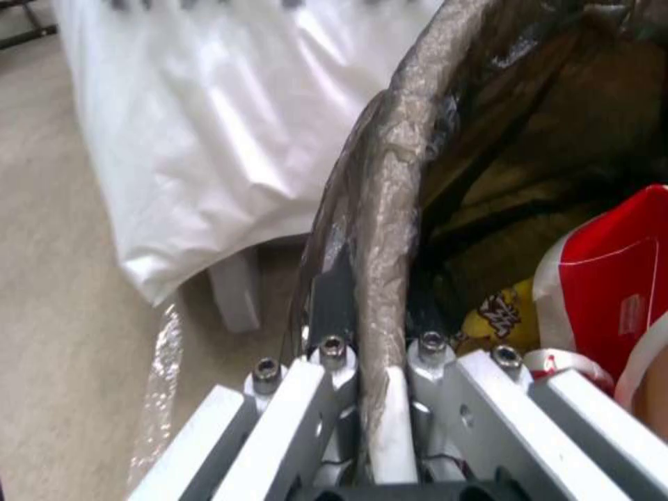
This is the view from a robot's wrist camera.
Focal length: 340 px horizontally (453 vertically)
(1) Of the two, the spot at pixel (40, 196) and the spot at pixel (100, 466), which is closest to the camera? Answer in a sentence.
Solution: Out of the spot at pixel (40, 196) and the spot at pixel (100, 466), closest to the camera is the spot at pixel (100, 466).
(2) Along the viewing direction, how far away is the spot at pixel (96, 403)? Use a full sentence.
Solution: The distance from the camera to the spot at pixel (96, 403) comes out to 52.9 cm.
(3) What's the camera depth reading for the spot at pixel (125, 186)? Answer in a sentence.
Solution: The estimated depth of the spot at pixel (125, 186) from the camera is 32.9 cm.
